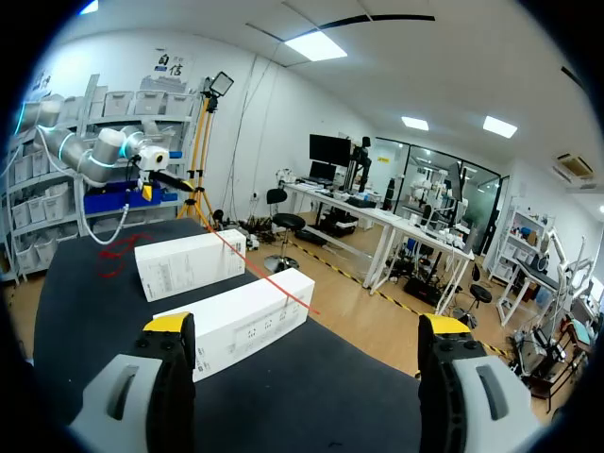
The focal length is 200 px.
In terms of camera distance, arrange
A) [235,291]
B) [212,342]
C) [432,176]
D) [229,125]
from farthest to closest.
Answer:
[432,176] > [229,125] > [235,291] > [212,342]

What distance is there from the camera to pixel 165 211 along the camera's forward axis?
6.324 feet

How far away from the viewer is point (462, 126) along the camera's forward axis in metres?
2.622

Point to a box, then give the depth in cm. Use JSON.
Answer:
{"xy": [240, 320], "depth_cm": 24.4}

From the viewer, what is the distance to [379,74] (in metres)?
2.137

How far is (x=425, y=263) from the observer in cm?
248.9

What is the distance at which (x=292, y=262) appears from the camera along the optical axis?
214.8cm

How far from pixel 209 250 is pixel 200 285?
9.4 cm

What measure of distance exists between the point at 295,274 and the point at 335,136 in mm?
4244

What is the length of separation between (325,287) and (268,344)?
159.5cm

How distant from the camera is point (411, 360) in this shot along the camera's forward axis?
1078mm

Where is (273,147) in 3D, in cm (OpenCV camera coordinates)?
(-53.9, -132.6, 294.8)

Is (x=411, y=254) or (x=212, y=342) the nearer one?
(x=212, y=342)

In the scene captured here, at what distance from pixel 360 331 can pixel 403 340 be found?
0.382 meters

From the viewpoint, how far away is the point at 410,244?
2.970 m

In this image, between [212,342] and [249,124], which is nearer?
[212,342]

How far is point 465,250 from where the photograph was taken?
118.7cm

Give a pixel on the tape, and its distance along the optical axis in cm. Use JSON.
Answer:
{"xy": [274, 282], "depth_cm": 33.2}

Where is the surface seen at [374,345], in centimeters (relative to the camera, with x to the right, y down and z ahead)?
(48.8, 83.6, 121.9)
